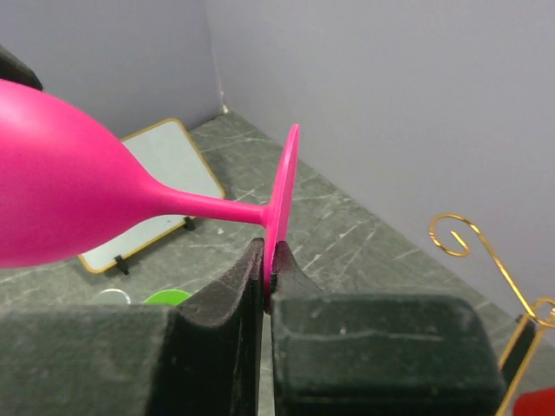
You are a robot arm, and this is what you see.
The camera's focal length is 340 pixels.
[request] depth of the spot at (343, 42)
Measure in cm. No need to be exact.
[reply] 55
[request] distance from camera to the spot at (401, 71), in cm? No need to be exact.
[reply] 50
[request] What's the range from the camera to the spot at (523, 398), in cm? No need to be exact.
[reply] 43
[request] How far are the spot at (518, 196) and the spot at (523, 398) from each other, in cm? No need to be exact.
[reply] 26
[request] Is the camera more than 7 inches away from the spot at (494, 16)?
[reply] yes
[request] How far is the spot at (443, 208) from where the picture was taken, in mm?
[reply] 580
